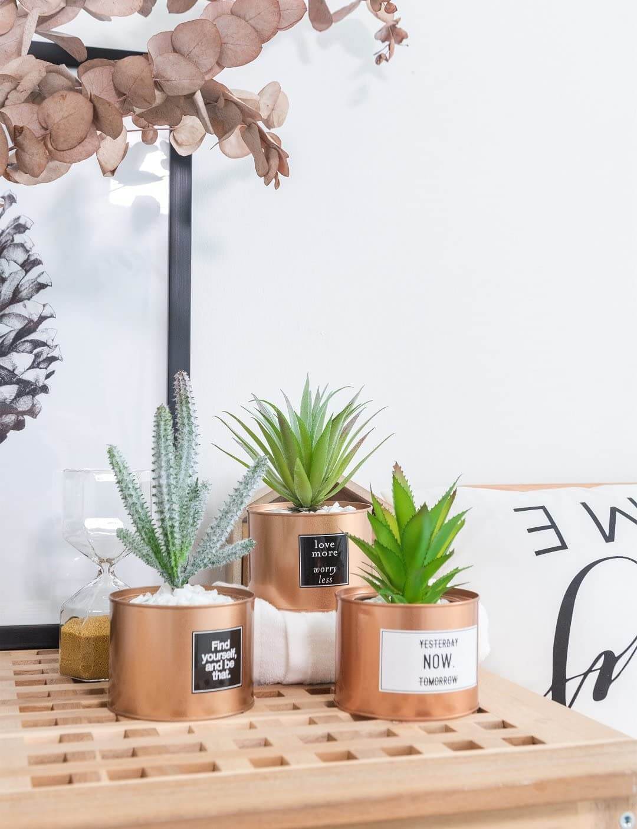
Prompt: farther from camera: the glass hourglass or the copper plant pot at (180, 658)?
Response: glass hourglass

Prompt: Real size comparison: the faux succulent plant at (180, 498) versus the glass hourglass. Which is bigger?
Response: glass hourglass

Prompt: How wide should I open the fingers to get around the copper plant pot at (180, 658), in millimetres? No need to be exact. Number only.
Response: 90

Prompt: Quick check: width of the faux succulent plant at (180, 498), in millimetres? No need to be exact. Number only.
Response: 87

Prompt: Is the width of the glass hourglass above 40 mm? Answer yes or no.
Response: yes

